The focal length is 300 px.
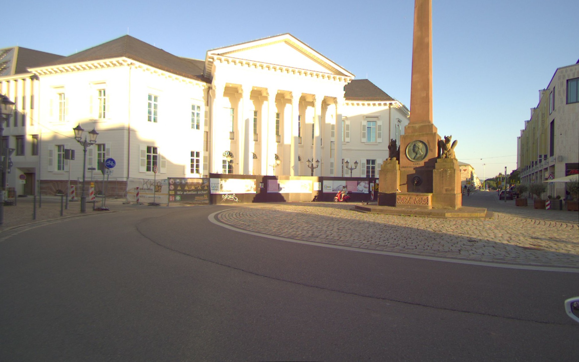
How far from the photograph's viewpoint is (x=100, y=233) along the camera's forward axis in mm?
8339

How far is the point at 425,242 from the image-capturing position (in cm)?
712

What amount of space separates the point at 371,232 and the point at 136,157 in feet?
93.3

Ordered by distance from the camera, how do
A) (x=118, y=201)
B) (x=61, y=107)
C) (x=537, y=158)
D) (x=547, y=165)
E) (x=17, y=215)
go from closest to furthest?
(x=17, y=215), (x=118, y=201), (x=61, y=107), (x=547, y=165), (x=537, y=158)

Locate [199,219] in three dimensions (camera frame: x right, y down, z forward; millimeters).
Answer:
(-3661, 1379, 11730)

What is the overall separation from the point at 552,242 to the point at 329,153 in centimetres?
3471

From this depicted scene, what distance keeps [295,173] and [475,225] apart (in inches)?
1035

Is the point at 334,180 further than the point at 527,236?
Yes

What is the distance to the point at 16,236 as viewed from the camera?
7.87m

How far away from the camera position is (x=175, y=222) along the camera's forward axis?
10.9m

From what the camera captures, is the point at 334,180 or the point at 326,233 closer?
the point at 326,233

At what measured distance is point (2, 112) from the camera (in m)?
10.5

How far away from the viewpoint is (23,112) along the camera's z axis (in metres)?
33.3

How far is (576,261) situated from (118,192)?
32.2 m

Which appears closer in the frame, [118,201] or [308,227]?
[308,227]

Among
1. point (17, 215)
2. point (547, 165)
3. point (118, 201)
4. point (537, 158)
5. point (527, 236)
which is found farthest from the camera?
point (537, 158)

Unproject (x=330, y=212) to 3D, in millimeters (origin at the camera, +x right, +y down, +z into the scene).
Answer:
(1807, 1315, 13986)

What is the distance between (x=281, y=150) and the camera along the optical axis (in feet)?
126

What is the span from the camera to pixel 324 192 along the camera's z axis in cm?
3161

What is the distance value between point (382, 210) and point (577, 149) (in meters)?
30.6

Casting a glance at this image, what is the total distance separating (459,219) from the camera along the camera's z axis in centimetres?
1139

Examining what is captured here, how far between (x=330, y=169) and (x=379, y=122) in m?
9.45

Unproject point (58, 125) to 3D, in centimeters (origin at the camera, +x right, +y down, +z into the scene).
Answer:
(-2446, -583, 3119)
